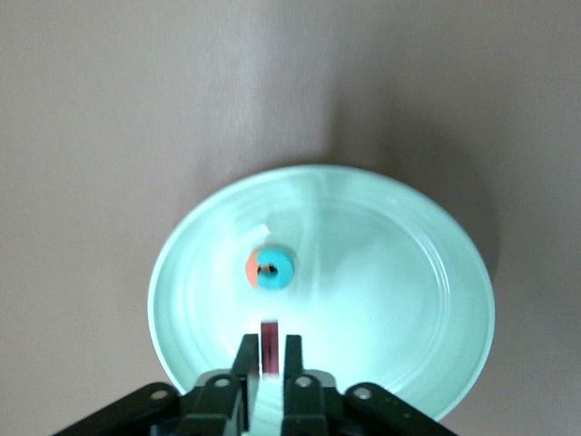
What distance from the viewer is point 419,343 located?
218 mm

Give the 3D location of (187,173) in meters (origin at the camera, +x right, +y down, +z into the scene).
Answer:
(-0.061, -0.028, 0.202)

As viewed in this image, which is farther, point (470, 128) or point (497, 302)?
point (497, 302)

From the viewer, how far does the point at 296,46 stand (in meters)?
0.176

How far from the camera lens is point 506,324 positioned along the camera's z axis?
218 millimetres

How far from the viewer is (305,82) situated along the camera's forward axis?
181mm

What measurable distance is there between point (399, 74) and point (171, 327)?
0.643 feet

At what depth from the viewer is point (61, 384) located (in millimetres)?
263

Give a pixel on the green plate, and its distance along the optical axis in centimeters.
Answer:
(436, 300), 20.7 centimeters

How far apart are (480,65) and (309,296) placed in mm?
154

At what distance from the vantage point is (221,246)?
0.207 meters

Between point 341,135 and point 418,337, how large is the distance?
132 millimetres

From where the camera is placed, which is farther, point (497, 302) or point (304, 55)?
point (497, 302)

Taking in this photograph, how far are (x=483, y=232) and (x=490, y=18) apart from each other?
109mm

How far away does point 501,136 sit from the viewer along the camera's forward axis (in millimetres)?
183

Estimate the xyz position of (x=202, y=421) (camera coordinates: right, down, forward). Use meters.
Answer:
(-0.024, 0.052, 0.091)

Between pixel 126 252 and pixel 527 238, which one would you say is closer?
pixel 527 238

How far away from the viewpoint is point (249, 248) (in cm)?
20.7
